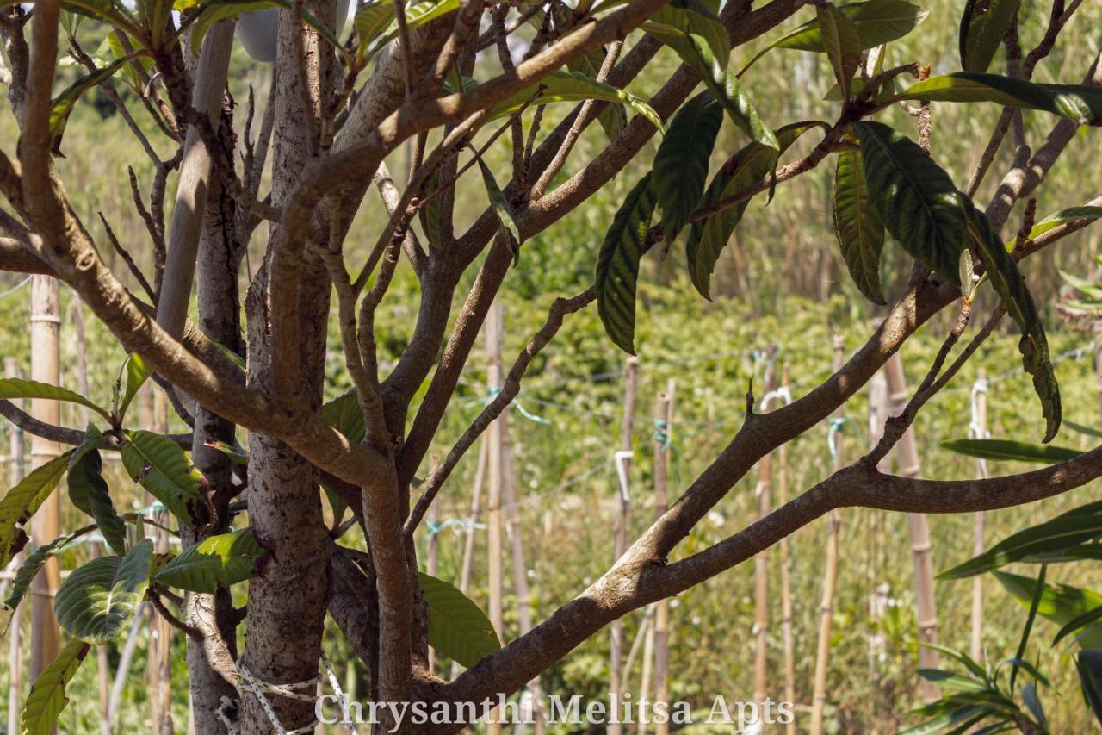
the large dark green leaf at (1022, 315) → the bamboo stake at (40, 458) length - 2.1 m.
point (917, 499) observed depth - 1.6 m.
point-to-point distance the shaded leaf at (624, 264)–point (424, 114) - 0.4 m.
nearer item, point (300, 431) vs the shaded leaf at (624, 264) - Point (300, 431).
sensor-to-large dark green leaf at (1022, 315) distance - 1.4 m.
